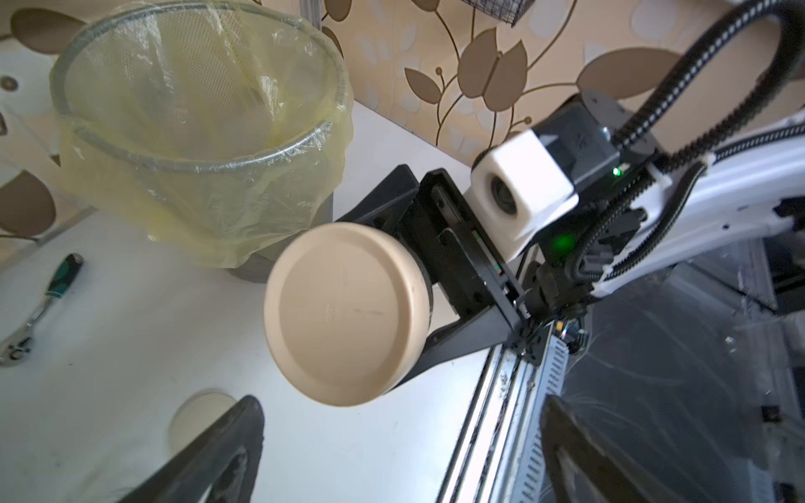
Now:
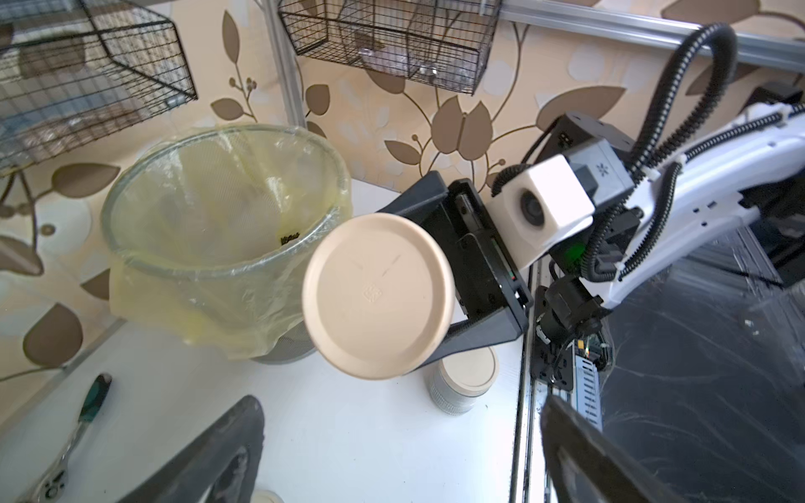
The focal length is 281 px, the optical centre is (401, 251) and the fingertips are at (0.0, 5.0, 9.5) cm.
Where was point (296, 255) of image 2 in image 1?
[272, 166]
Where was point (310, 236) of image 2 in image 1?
[292, 148]
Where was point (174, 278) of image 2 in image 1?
[130, 162]
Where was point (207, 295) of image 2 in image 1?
[168, 189]
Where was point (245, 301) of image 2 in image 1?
[212, 206]
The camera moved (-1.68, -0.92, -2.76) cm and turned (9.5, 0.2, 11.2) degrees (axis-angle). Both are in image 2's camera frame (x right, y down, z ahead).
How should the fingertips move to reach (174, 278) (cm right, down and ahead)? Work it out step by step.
In image 1: (130, 162)
Lens distortion: small
Without the rotation = (130, 162) rotated by (-9.5, -0.2, -11.2) degrees = (127, 263)
Disparity in x = 127 - 174 = -47 px
Pixels from centre = 127 - 401 = -274 px
Depth = (focal length * move right - pixels from centre * move ahead) / disparity = (281 * (-1.68) - (-274) * (-2.76)) / (-47) = (-472.08 - 756.24) / (-47) = -1228.32 / (-47) = 26.1 cm
Right of the camera = (x - centre x) * depth / focal length = (174 - 401) * 26.1 / 281 = -21.1 cm
Down from the camera = (y - centre y) * depth / focal length = (278 - 251) * 26.1 / 281 = 2.5 cm
Offset = (right, down, depth) - fingertips = (-21.1, 2.5, 26.1) - (0.0, 5.0, 9.5) = (-21.1, -2.5, 16.6) cm
Between the fingers? no
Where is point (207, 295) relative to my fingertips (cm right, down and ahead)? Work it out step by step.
In image 1: (168, 189)
Lens distortion: small
Without the rotation = (168, 189) rotated by (-9.5, -0.2, -11.2) degrees = (165, 282)
Disparity in x = 165 - 207 = -42 px
Pixels from centre = 165 - 401 = -236 px
Depth = (focal length * move right - pixels from centre * move ahead) / disparity = (281 * (-1.68) - (-236) * (-2.76)) / (-42) = (-472.08 - 651.36) / (-42) = -1123.44 / (-42) = 26.7 cm
Right of the camera ~ -18.4 cm
Down from the camera ~ 3.9 cm
Offset = (right, down, depth) - fingertips = (-18.4, 3.9, 26.7) - (0.0, 5.0, 9.5) = (-18.4, -1.1, 17.2) cm
Between the fingers? no
